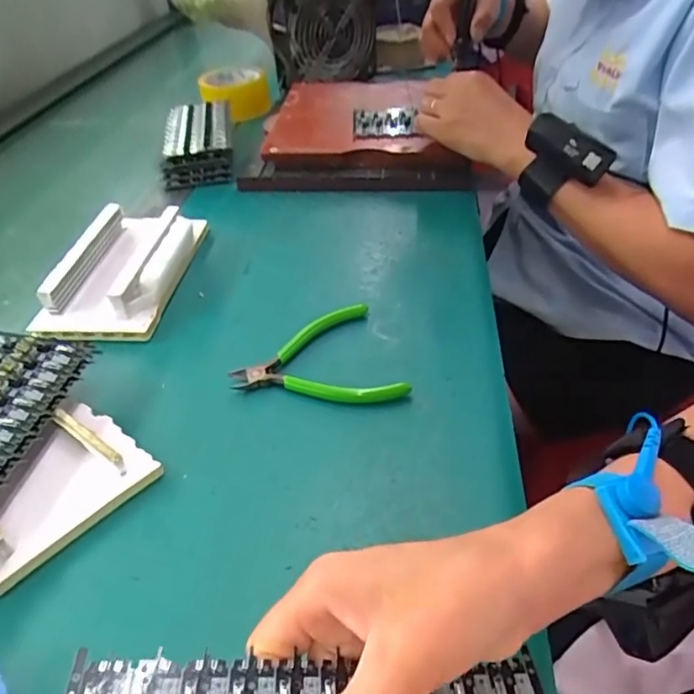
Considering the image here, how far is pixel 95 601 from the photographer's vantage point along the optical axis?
281 millimetres

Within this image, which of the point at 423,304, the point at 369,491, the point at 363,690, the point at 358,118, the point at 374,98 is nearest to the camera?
the point at 363,690

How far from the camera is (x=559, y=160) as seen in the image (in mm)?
479

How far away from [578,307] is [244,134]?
497 millimetres

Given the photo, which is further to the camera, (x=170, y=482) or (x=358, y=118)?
(x=358, y=118)

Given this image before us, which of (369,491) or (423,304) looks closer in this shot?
(369,491)

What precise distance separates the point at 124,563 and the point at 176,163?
466 millimetres

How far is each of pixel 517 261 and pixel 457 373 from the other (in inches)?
13.32

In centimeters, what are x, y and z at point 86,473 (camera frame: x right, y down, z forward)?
(-15.1, 7.3, 32.4)

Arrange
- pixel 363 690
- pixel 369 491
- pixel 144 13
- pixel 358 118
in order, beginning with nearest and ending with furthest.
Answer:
pixel 363 690
pixel 369 491
pixel 358 118
pixel 144 13

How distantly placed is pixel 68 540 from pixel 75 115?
894 mm

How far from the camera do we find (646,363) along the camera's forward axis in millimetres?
633

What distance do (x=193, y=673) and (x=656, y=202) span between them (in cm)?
46.7

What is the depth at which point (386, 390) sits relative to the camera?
0.364 m

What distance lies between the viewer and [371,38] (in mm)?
842

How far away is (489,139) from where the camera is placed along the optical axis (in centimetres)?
51.9

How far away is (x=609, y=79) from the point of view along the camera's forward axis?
51.1cm

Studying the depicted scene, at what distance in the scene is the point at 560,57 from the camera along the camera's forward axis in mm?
626

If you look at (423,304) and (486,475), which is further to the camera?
(423,304)

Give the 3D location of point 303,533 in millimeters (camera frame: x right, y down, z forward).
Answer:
(-23, 100, 300)

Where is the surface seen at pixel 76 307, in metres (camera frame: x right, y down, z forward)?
(-0.217, -0.031, 0.448)

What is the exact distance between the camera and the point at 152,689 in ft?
0.606

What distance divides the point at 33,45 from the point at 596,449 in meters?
1.374
